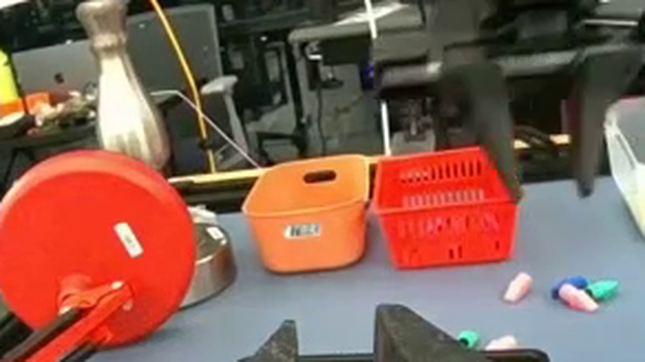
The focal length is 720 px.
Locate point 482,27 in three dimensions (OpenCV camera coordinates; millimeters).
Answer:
(88, -85, 415)

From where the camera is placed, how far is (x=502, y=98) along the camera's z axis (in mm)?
408

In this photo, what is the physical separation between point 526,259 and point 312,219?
0.170 m

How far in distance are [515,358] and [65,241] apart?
306 mm

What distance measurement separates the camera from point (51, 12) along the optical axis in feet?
7.917

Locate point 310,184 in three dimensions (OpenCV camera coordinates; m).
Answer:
(-0.014, 0.004, 0.724)

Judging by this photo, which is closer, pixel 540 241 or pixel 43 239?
pixel 43 239

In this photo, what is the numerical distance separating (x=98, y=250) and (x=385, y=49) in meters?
0.239

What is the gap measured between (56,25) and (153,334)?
2.156 m

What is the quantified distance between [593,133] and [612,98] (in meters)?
0.023

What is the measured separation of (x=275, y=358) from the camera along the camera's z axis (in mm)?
85

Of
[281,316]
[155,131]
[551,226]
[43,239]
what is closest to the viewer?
[43,239]

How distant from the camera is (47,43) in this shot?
7.875 feet

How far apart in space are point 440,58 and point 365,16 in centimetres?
75.8

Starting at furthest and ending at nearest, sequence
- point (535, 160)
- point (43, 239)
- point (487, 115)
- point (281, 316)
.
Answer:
1. point (535, 160)
2. point (281, 316)
3. point (43, 239)
4. point (487, 115)

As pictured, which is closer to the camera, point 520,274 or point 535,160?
point 520,274

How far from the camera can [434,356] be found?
3.41 inches

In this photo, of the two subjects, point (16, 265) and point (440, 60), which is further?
point (16, 265)

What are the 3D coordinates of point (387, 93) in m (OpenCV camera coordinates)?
(0.038, -0.051, 0.435)

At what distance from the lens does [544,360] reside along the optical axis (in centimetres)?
33.5

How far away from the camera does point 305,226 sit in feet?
1.913

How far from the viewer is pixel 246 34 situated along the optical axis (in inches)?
126.25

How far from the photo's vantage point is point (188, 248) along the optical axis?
1.636ft
